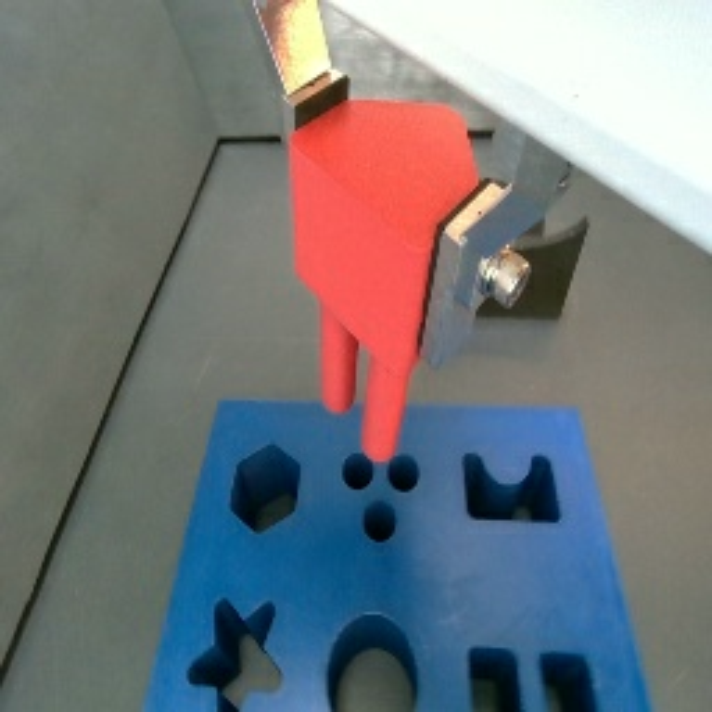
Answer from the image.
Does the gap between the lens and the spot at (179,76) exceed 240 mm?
Yes
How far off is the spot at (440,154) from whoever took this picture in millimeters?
134
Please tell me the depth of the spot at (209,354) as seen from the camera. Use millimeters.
379
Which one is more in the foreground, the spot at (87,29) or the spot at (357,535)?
spot at (357,535)
